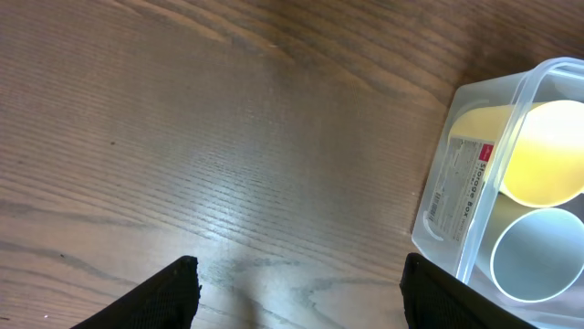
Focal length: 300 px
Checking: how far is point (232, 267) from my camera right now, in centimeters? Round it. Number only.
30

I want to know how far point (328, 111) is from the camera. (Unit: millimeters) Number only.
273

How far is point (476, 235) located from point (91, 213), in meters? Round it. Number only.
0.32

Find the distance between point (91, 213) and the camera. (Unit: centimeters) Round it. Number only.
28

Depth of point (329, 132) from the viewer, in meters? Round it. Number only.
0.28

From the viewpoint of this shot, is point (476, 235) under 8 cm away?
No.

